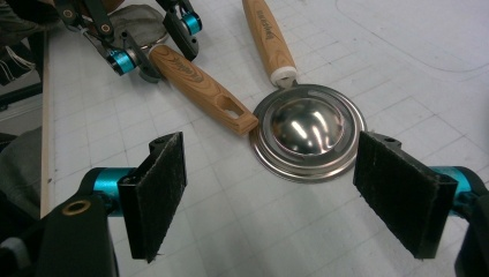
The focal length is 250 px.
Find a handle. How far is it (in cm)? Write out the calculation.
Position in the image: (196, 83)
Edge pixels: (192, 101), (211, 78)
Size in pixels = √((211 - 192)² + (101 - 78)²) = 30 px
Real size ≈ 2.1 cm
Depth = focal length · real size / size in pixels = 250 · 2.1 / 30 = 17.5 cm
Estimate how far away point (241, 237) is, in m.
0.130
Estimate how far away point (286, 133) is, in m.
0.157
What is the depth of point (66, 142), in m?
0.181
